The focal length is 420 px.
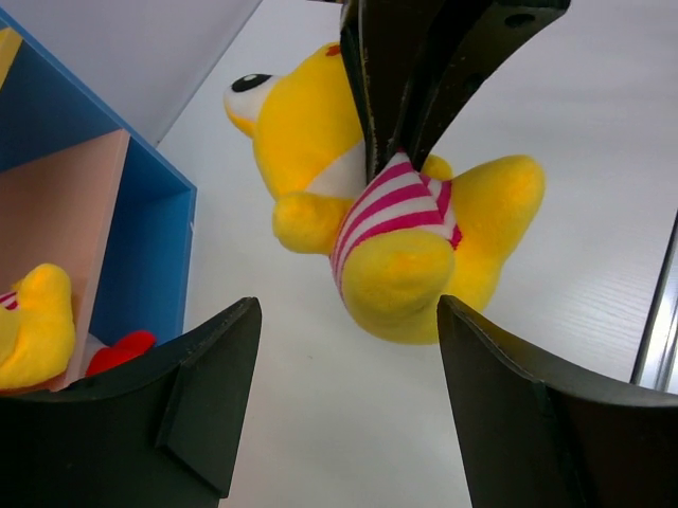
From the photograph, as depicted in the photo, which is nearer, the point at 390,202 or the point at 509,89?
the point at 390,202

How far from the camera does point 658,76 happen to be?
1.480ft

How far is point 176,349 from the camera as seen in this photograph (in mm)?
96

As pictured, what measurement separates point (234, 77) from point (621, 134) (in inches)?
22.70

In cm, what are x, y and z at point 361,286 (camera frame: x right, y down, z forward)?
(0.6, 1.1, 14.4)

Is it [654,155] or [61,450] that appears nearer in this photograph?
[61,450]

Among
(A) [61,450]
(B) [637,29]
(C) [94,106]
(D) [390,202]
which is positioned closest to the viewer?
(A) [61,450]

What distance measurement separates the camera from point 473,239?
165 millimetres

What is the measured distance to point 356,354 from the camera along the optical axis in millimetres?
424

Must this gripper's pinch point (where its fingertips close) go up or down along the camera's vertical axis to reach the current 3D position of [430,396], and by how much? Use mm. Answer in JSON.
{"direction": "down", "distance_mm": 113}

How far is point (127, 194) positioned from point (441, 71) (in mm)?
562

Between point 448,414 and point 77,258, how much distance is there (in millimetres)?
386

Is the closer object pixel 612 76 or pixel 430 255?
pixel 430 255

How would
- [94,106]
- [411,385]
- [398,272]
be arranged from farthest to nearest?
[94,106]
[411,385]
[398,272]

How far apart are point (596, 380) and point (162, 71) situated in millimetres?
787

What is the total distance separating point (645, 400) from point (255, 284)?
46.6 cm

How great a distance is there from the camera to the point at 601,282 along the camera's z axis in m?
0.379

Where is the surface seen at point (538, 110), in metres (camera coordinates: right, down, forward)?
(0.227, -0.168, 0.479)

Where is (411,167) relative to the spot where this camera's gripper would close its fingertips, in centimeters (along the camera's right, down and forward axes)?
(2.8, -5.6, 2.7)

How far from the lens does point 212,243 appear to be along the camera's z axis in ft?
1.805

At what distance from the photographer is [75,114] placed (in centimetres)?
46.0

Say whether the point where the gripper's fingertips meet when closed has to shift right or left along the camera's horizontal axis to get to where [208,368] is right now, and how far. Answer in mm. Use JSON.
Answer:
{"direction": "left", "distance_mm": 33}

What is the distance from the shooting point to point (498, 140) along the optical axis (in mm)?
479

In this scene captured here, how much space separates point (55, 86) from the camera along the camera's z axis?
42.5cm

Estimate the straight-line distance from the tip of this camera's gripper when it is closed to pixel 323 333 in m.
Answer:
0.303

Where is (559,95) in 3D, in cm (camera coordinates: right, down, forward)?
(25.2, -18.6, 48.0)

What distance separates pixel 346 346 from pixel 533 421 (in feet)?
1.200
